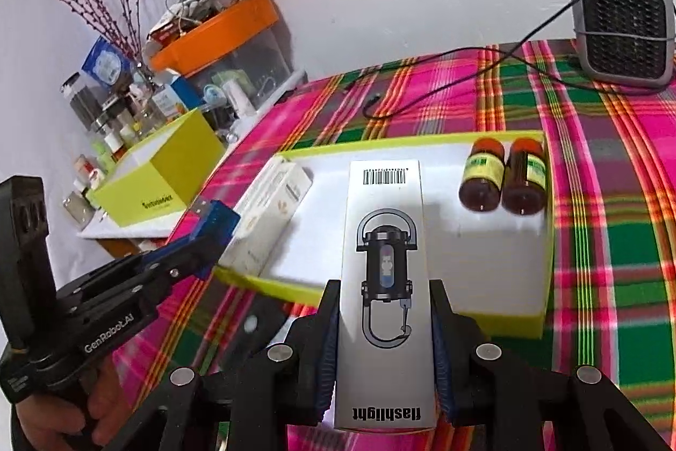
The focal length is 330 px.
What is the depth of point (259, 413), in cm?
5.5
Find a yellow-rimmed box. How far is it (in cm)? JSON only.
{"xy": [493, 259], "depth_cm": 20.9}
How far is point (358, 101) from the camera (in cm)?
46.5
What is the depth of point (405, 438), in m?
0.149
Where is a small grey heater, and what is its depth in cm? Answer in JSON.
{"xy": [625, 19], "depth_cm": 23.2}
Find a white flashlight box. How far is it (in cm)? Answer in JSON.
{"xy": [386, 383], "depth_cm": 8.8}
